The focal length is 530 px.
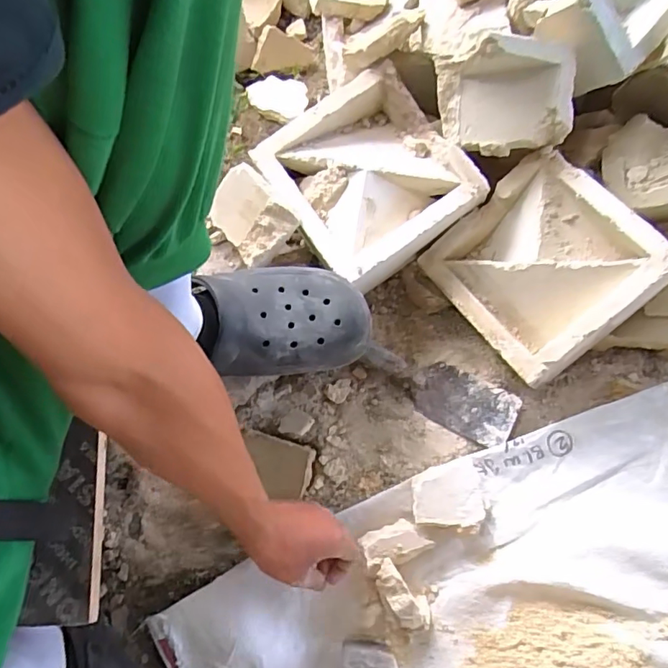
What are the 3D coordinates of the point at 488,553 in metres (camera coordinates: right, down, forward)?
(0.169, 0.239, 0.571)

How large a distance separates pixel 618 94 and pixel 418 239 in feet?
1.12

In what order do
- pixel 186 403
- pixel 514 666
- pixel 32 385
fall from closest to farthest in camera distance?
pixel 186 403, pixel 32 385, pixel 514 666

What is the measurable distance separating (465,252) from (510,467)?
0.26m

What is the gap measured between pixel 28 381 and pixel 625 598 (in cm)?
59.9

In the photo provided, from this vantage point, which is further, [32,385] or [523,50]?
[523,50]

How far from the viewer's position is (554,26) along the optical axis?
0.56 metres

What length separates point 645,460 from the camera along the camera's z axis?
59.6 cm

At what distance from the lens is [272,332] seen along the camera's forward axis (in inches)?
20.27

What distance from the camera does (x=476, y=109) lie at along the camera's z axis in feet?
1.91

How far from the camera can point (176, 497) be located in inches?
23.54

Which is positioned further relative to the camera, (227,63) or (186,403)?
(186,403)

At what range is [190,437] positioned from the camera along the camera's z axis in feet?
1.06

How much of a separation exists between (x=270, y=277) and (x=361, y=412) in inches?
7.49

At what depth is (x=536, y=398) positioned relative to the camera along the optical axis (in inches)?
24.80

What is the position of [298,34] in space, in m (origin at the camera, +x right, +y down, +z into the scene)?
(-0.055, -0.458, 0.806)

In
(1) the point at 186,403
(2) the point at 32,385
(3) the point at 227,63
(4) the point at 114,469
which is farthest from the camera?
(4) the point at 114,469

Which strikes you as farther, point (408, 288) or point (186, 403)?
point (408, 288)

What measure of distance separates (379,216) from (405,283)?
0.361 feet

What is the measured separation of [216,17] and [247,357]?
0.33 meters

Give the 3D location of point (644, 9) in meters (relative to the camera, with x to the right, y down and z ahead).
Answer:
(0.363, -0.379, 0.608)

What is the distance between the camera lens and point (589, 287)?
565 millimetres

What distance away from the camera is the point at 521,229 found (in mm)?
604
